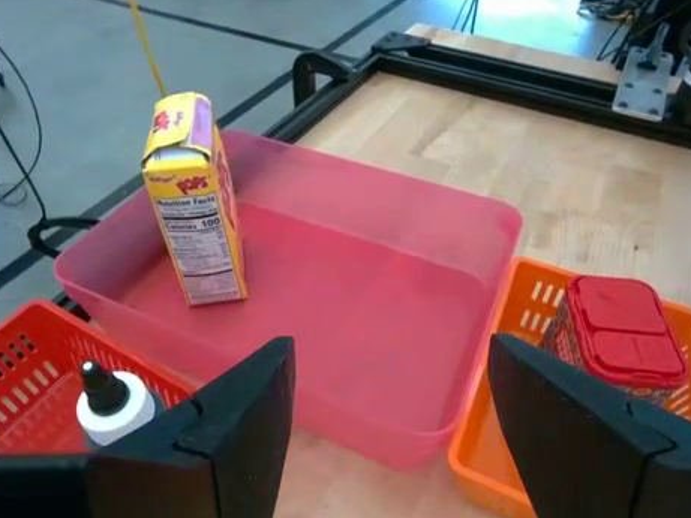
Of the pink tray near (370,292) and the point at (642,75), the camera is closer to the pink tray near (370,292).
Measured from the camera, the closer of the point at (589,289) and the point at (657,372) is the point at (657,372).
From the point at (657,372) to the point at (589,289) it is 5.2 cm.
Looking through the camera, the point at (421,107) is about 55.9 cm away.
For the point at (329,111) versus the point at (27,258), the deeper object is the point at (27,258).
